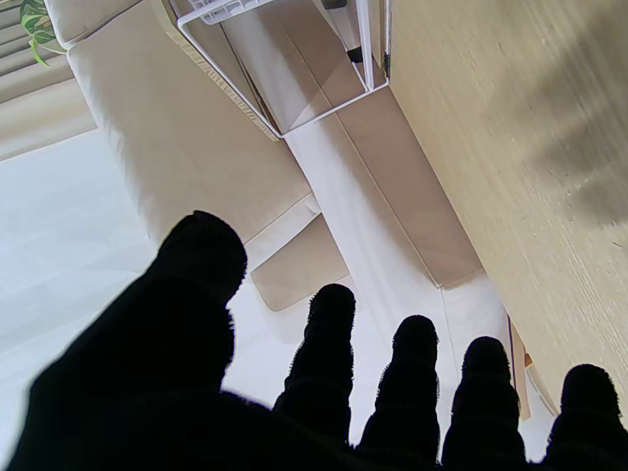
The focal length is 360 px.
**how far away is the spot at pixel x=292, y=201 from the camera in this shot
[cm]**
51.8

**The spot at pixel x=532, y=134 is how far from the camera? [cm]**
17.2

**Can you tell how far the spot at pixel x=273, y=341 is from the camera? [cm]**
50.5

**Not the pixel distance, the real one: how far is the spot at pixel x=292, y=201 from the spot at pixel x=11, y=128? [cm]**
41.9

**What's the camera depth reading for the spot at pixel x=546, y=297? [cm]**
23.3

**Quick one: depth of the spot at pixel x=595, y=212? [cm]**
15.0

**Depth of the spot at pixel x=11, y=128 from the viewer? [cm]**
57.2

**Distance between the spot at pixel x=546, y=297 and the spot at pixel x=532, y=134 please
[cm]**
12.6

